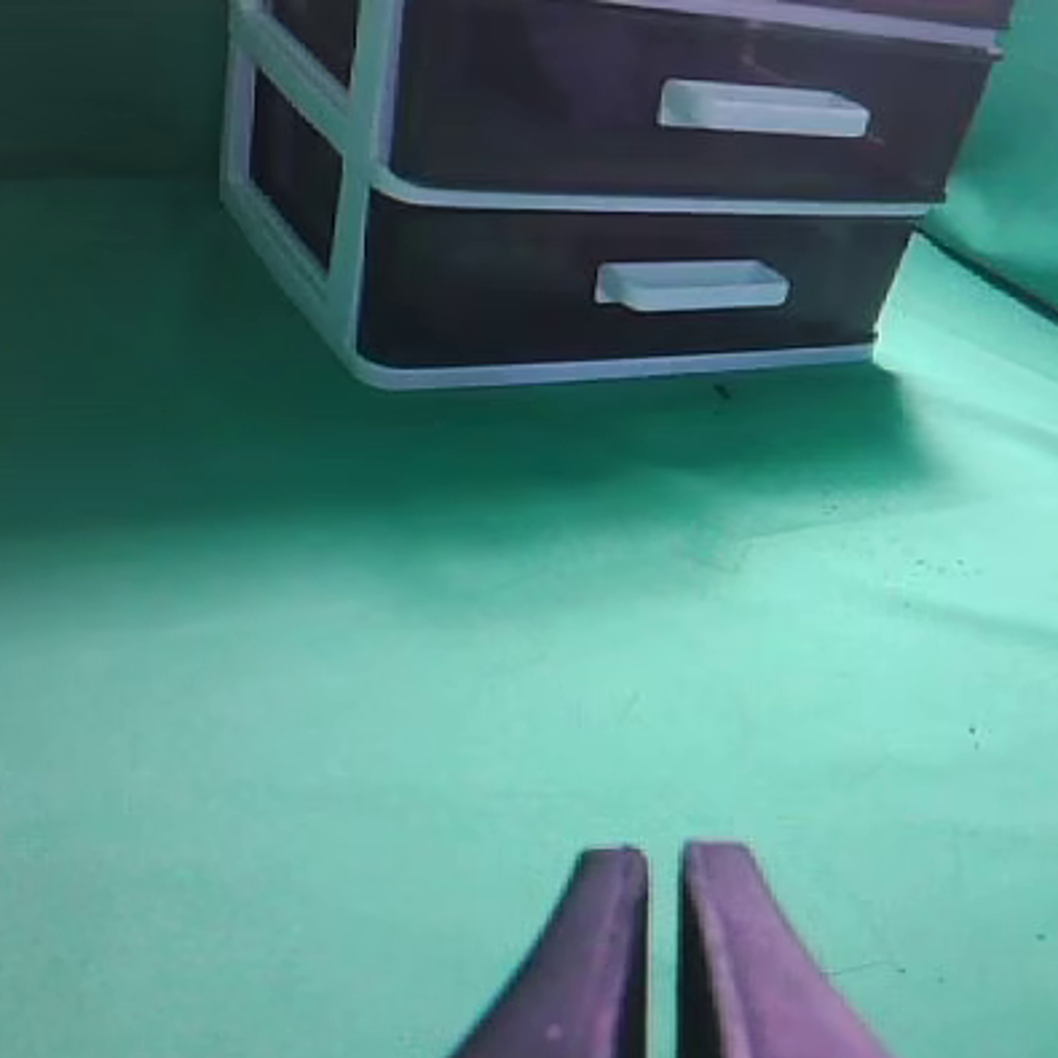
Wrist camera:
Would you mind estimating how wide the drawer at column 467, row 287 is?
Approximately 8 centimetres.
